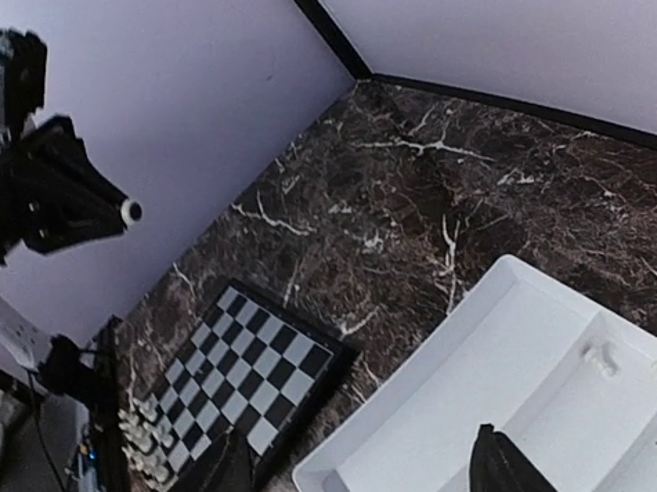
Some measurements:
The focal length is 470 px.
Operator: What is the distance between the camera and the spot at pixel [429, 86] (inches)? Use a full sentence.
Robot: The distance from the camera to the spot at pixel [429, 86] is 27.9 inches.
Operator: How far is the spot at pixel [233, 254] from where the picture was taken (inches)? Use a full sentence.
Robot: The camera is separated from the spot at pixel [233, 254] by 29.7 inches.
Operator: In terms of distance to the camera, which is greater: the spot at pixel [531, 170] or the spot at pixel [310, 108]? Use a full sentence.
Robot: Measured from the camera, the farther of the spot at pixel [531, 170] and the spot at pixel [310, 108] is the spot at pixel [310, 108].
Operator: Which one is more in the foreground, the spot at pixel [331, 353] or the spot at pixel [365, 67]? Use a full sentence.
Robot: In this photo, of the spot at pixel [331, 353] and the spot at pixel [365, 67], the one closer to the camera is the spot at pixel [331, 353].
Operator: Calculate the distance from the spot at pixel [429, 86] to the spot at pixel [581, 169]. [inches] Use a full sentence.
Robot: From the spot at pixel [429, 86] to the spot at pixel [581, 169] it is 13.8 inches.
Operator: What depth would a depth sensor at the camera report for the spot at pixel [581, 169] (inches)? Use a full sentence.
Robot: From the viewpoint of this photo, the spot at pixel [581, 169] is 16.6 inches away.
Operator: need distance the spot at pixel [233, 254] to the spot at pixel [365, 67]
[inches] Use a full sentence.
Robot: distance from the spot at pixel [233, 254] to the spot at pixel [365, 67] is roughly 18.3 inches
